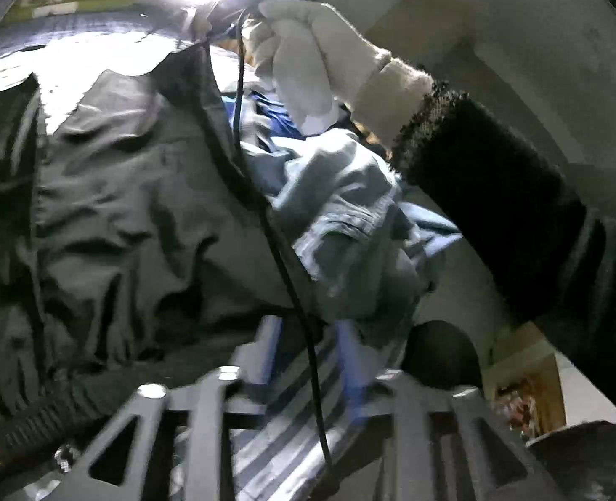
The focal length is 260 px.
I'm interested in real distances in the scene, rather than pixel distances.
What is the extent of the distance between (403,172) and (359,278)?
10.9 centimetres

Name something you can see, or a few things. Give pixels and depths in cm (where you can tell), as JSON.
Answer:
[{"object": "light blue garment", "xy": [350, 204], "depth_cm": 26.1}, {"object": "thin black cable", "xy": [282, 272]}]

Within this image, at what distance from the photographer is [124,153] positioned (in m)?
0.223

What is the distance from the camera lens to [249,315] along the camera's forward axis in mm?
201

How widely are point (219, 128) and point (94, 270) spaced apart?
0.201 m

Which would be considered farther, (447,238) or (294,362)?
(447,238)

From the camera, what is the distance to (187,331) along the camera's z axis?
0.574 ft

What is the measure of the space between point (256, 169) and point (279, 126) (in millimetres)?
170

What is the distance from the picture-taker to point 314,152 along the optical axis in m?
0.276

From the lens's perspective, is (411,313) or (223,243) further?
(411,313)

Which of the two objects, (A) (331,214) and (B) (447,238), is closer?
(A) (331,214)

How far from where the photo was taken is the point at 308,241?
0.797 feet

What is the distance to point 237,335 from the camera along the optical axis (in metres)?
0.196

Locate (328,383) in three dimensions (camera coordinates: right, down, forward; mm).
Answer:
(20, 125, 221)

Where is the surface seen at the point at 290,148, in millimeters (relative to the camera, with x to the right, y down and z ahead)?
(-23, -130, 311)

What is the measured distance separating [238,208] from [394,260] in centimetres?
17.5

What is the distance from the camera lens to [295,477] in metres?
0.146

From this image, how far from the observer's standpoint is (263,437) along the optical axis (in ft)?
0.525
